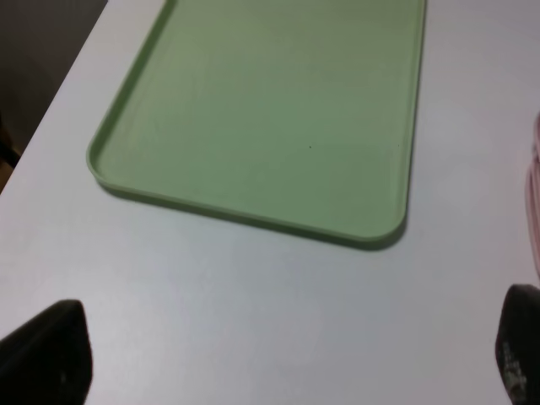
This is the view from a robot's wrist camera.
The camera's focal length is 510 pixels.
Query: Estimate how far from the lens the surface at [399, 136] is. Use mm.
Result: 408 mm
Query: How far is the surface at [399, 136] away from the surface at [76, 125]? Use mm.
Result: 257 mm
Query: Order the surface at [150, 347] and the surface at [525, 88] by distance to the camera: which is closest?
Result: The surface at [150, 347]
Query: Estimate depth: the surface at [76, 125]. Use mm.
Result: 412 mm
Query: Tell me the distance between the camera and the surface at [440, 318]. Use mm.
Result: 332 mm
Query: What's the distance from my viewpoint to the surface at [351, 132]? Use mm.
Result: 409 mm
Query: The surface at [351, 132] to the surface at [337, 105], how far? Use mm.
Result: 29 mm
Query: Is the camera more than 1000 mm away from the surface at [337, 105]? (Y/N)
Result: N
